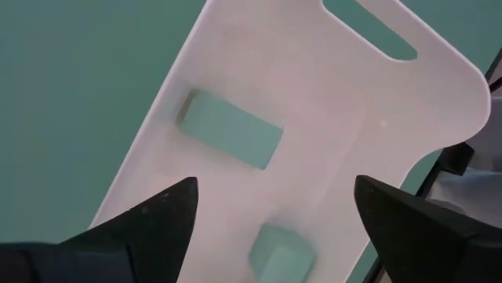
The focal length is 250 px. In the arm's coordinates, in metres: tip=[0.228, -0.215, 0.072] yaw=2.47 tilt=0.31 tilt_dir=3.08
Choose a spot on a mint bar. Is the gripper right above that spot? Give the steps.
Mint bar: pixel (228, 129)
Spot straight below the gripper: (242, 155)
Offset right in the image ~ -0.010 m
Offset up in the image ~ 0.019 m
Image right, in the arm's axes = (cos(yaw), sin(yaw)) = (cos(2.47), sin(2.47)) = (-0.783, 0.622)
Image up, in the arm's axes = (-sin(yaw), cos(yaw)) = (-0.622, -0.783)
Move = offset right * image right + offset up * image up = -0.010 * (-0.783, 0.622) + 0.019 * (-0.622, -0.783) = (-0.004, -0.021) m
Goal = tip + move = (0.228, -0.215) + (-0.004, -0.021) = (0.224, -0.236) m
Length of the move = sqrt((-0.004)**2 + (-0.021)**2) = 0.021 m
Lined up (within 0.02 m)? 0.021 >= 0.02, so no
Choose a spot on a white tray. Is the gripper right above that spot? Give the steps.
White tray: pixel (329, 118)
Spot straight below the gripper: (242, 155)
Offset right in the image ~ 0.068 m
Offset up in the image ~ 0.024 m
Image right, in the arm's axes = (cos(yaw), sin(yaw)) = (cos(2.47), sin(2.47)) = (-0.783, 0.622)
Image up, in the arm's axes = (-sin(yaw), cos(yaw)) = (-0.622, -0.783)
Move = offset right * image right + offset up * image up = 0.068 * (-0.783, 0.622) + 0.024 * (-0.622, -0.783) = (-0.068, 0.024) m
Goal = tip + move = (0.228, -0.215) + (-0.068, 0.024) = (0.160, -0.191) m
Length of the move = sqrt((-0.068)**2 + 0.024**2) = 0.072 m
Lined up (within 0.02 m)? 0.072 >= 0.02, so no
